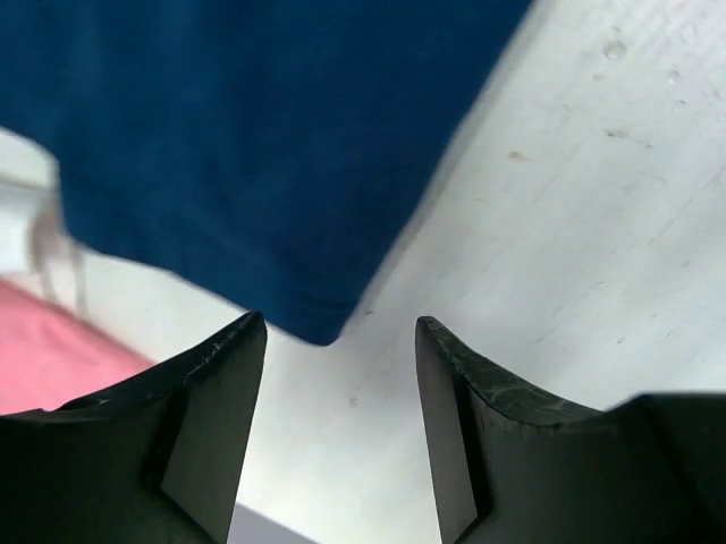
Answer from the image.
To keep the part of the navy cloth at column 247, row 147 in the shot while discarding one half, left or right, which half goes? right
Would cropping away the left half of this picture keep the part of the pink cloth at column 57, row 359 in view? no
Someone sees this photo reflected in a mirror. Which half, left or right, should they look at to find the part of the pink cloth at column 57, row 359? right
